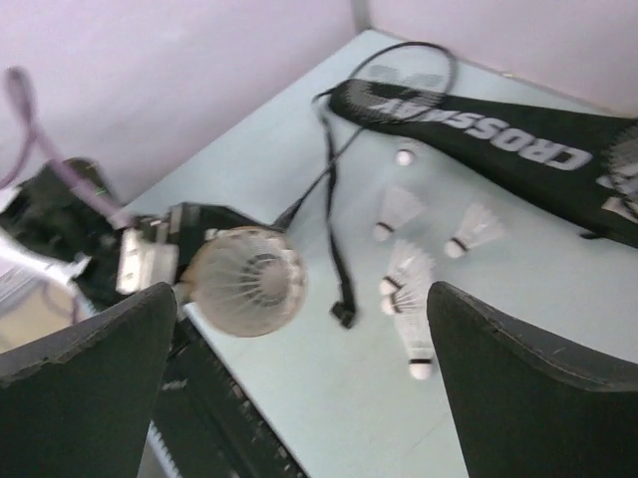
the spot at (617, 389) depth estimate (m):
0.061
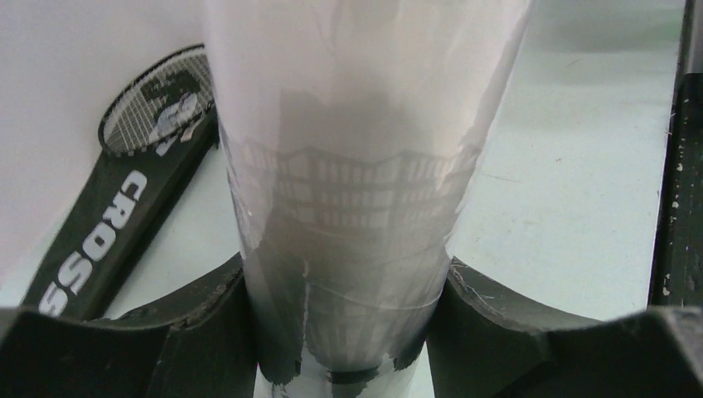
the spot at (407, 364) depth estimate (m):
0.103
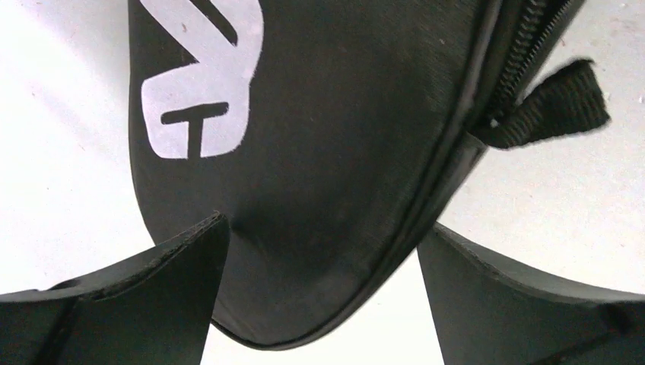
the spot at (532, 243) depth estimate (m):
0.181
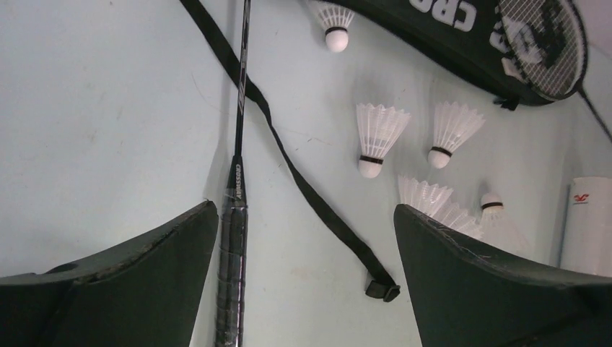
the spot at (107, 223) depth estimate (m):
0.262
